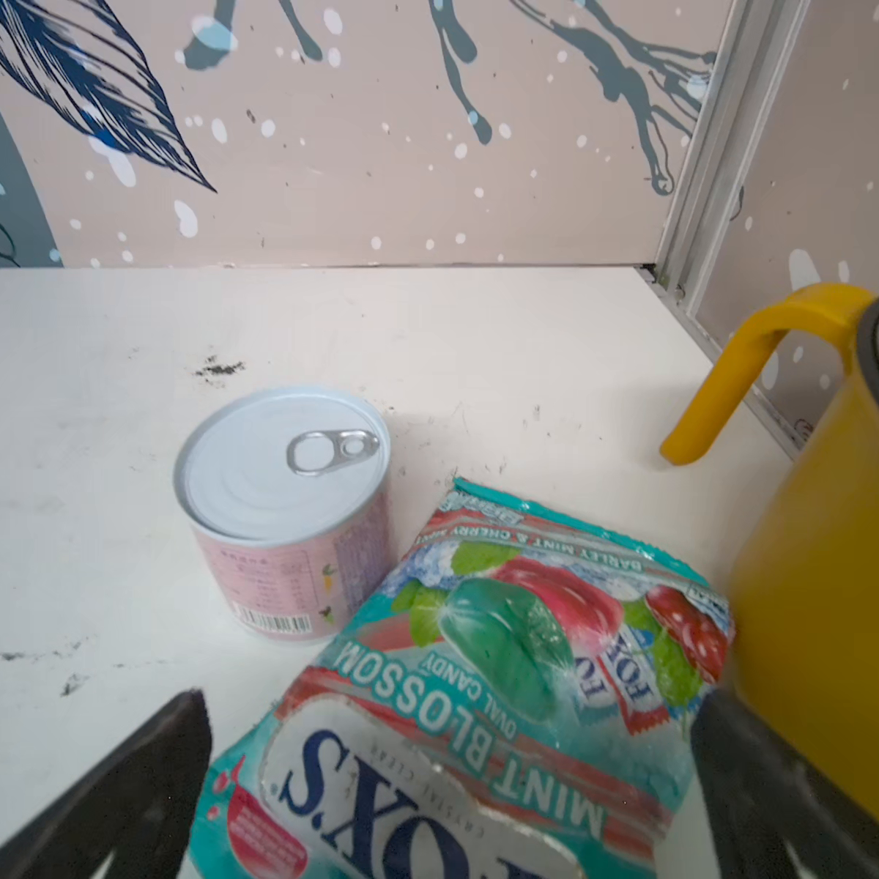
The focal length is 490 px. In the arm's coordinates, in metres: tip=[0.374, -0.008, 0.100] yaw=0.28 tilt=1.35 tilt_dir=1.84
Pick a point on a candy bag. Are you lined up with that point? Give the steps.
Candy bag: at (477, 683)
Where the gripper would land, going straight down: (445, 808)
Error right in the picture ≈ 0.009 m
Error up in the picture ≈ 0.028 m
Picture right, in the arm's axes = (cos(yaw), sin(yaw)) = (cos(0.28), sin(0.28)) = (0.961, 0.276)
Picture up, in the arm's axes = (-sin(yaw), cos(yaw)) = (-0.276, 0.961)
Move = error right * picture right + error up * picture up = 0.009 * (0.961, 0.276) + 0.028 * (-0.276, 0.961) = (0.001, 0.029) m
New position = tip + move = (0.374, -0.008) + (0.001, 0.029) = (0.375, 0.021) m
Length of the move = sqrt(0.001^2 + 0.029^2) = 0.029 m
Lined up (within 0.02 m)? 0.029 >= 0.02, so no
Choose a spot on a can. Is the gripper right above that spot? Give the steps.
Can: at (286, 518)
Where the gripper would land, going straight down: (445, 808)
Error right in the picture ≈ -0.053 m
Error up in the picture ≈ 0.063 m
Picture right, in the arm's axes = (cos(yaw), sin(yaw)) = (cos(0.28), sin(0.28)) = (0.961, 0.276)
Picture up, in the arm's axes = (-sin(yaw), cos(yaw)) = (-0.276, 0.961)
Move = error right * picture right + error up * picture up = -0.053 * (0.961, 0.276) + 0.063 * (-0.276, 0.961) = (-0.068, 0.046) m
New position = tip + move = (0.374, -0.008) + (-0.068, 0.046) = (0.306, 0.038) m
Length of the move = sqrt((-0.068)^2 + 0.046^2) = 0.082 m
Lined up (within 0.02 m)? 0.082 >= 0.02, so no
